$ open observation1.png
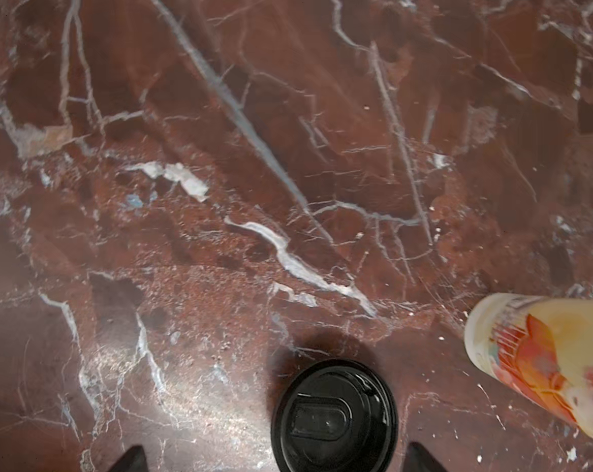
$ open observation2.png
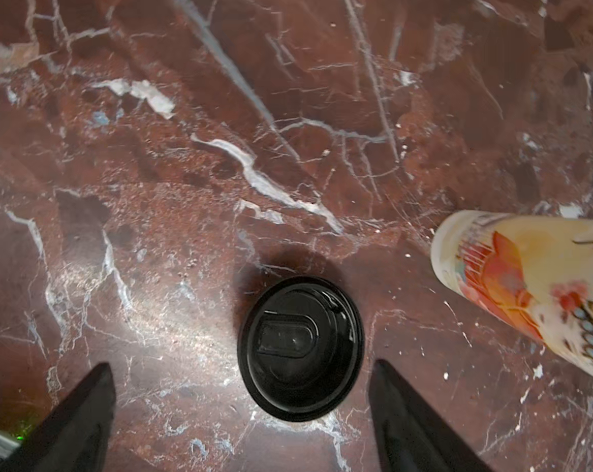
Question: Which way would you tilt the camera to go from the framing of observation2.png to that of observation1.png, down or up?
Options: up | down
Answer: up

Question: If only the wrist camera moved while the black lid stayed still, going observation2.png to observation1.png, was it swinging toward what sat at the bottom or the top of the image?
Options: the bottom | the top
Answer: the top

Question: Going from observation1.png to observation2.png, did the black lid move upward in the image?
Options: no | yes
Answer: yes

